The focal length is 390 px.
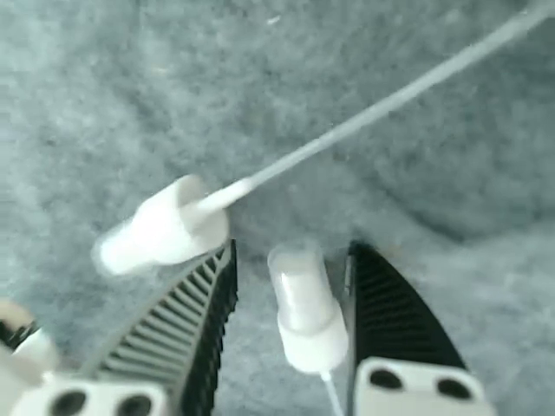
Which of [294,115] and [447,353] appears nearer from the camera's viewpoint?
[447,353]

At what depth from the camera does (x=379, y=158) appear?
12.2cm

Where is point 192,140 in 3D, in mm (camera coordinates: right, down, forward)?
(-30, -25, 138)

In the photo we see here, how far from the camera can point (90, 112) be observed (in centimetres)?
14.5

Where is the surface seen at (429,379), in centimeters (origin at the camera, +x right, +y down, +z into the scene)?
(3.0, 3.3, 7.7)

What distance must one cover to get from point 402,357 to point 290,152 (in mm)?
72

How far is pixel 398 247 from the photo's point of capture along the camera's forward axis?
13.7 centimetres

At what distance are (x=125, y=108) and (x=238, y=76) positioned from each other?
46 mm

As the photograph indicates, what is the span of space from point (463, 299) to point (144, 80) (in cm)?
13.5

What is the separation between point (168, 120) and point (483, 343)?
143mm

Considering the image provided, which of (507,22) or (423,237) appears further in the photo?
(423,237)

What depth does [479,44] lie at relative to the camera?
0.325 feet

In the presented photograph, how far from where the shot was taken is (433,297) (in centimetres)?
14.5

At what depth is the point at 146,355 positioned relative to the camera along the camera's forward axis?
86 millimetres

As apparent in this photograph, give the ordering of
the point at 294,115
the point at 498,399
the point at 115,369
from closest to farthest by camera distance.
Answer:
1. the point at 115,369
2. the point at 294,115
3. the point at 498,399

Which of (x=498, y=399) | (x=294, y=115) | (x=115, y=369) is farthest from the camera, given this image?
(x=498, y=399)

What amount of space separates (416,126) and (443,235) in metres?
0.039

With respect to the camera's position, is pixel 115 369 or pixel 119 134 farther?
pixel 119 134

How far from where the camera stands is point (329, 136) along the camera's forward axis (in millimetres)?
123

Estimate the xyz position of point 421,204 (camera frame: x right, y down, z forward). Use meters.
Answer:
(0.046, -0.003, 0.126)

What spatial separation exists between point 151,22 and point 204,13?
0.060 feet

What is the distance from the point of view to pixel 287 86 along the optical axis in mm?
118

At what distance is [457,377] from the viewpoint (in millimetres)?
78
